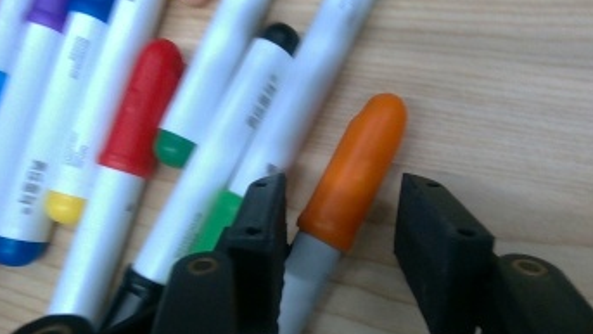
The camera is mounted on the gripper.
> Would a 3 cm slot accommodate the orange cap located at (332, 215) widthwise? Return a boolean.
true
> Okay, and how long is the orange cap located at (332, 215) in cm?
4.8
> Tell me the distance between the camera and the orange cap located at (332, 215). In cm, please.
10.4
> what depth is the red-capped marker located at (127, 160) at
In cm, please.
12.0
